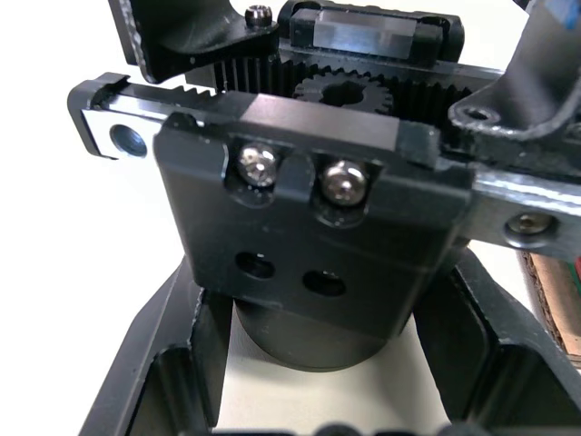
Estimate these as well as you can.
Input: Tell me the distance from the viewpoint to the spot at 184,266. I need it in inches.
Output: 2.9 in
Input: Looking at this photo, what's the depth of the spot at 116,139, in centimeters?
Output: 6.1 cm
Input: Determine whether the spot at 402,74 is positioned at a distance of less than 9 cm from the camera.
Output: yes
